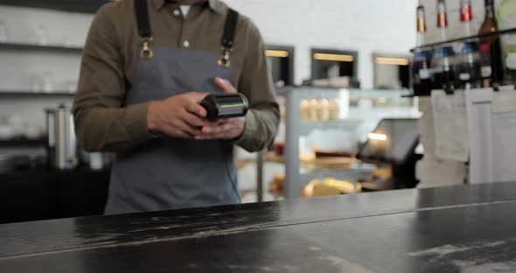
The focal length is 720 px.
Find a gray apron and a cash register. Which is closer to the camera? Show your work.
Gray apron: at (173, 157), depth: about 237.0 cm
Cash register: at (391, 155), depth: about 299.8 cm
Comparison: 237.0 < 299.8
Closer to the camera: gray apron
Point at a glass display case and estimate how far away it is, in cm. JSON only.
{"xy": [331, 130], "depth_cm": 373.9}
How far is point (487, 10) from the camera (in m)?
2.363
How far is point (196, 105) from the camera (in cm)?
214.6
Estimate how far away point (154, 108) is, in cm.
225.4
